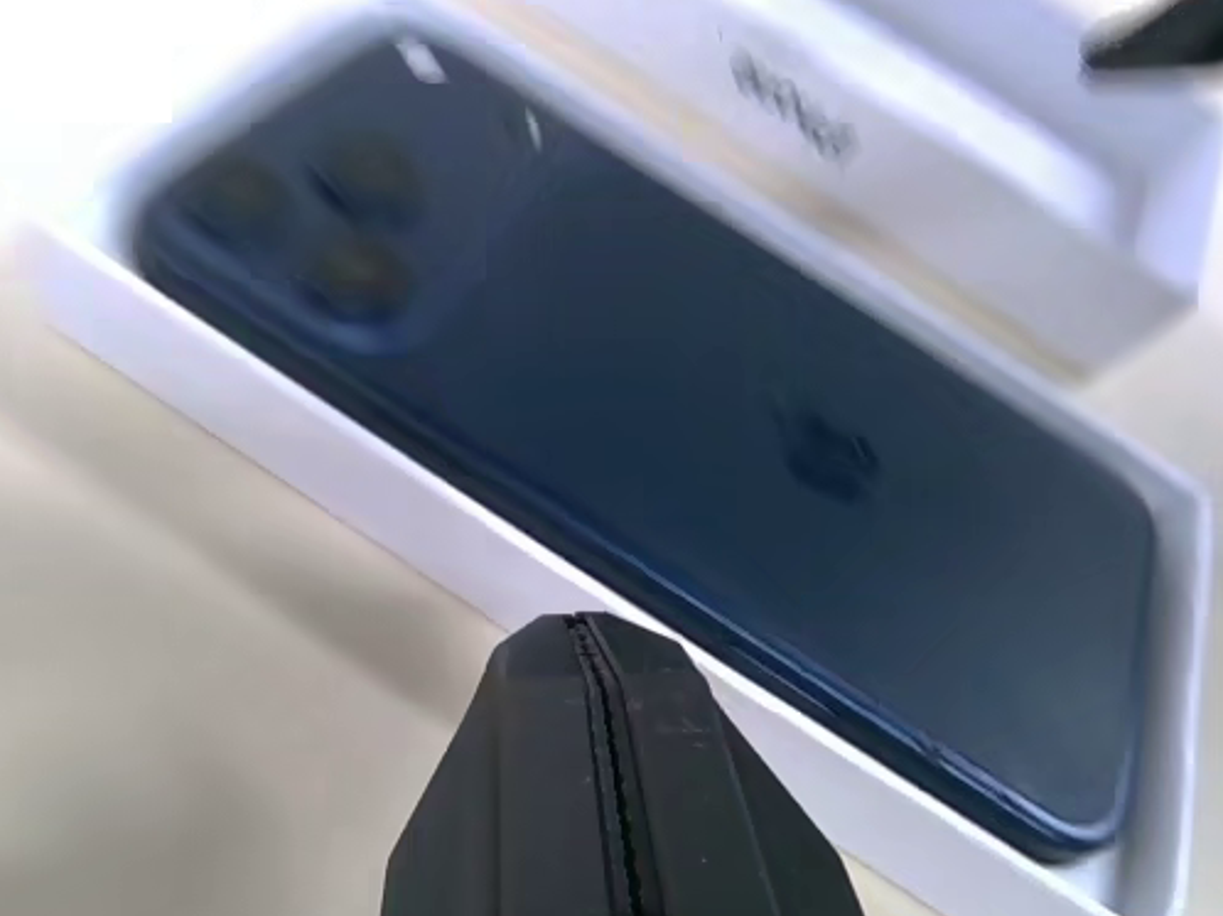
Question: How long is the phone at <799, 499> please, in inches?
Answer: 5.9 in

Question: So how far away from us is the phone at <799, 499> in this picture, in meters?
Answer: 0.134 m

